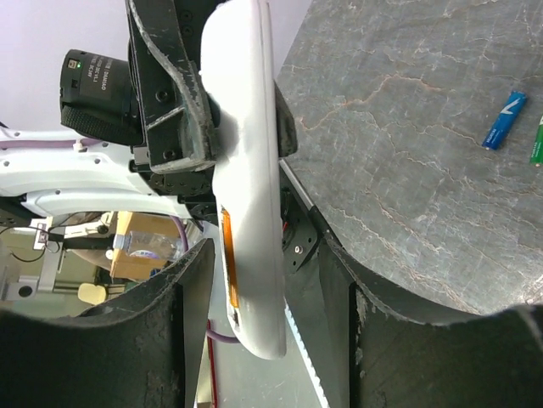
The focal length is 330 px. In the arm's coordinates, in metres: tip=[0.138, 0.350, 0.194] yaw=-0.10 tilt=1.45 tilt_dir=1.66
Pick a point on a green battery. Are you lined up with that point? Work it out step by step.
Green battery: pixel (536, 159)
Where the gripper would land if lowered straight down: (483, 287)
Gap right in the picture ≈ 0.062 m
Gap up in the picture ≈ 0.071 m
Picture right, in the arm's axes = (cos(yaw), sin(yaw)) = (cos(-0.10), sin(-0.10)) = (0.995, -0.100)
Picture up, in the arm's axes = (-sin(yaw), cos(yaw)) = (0.100, 0.995)
Move = gap right × picture right + gap up × picture up = 0.062 × (0.995, -0.100) + 0.071 × (0.100, 0.995) = (0.069, 0.064) m
Target = tip + move = (0.138, 0.350) + (0.069, 0.064) = (0.207, 0.414) m
Length of the move = √(0.069² + 0.064²) = 0.094 m
Lined up (within 0.02 m)? 0.094 ≥ 0.02, so no
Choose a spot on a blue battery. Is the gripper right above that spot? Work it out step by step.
Blue battery: pixel (515, 102)
Where the gripper would land if lowered straight down: (483, 287)
Gap right in the picture ≈ 0.065 m
Gap up in the picture ≈ 0.117 m
Picture right, in the arm's axes = (cos(yaw), sin(yaw)) = (cos(-0.10), sin(-0.10)) = (0.995, -0.100)
Picture up, in the arm's axes = (-sin(yaw), cos(yaw)) = (0.100, 0.995)
Move = gap right × picture right + gap up × picture up = 0.065 × (0.995, -0.100) + 0.117 × (0.100, 0.995) = (0.076, 0.110) m
Target = tip + move = (0.138, 0.350) + (0.076, 0.110) = (0.214, 0.460) m
Length of the move = √(0.076² + 0.110²) = 0.134 m
Lined up (within 0.02 m)? 0.134 ≥ 0.02, so no
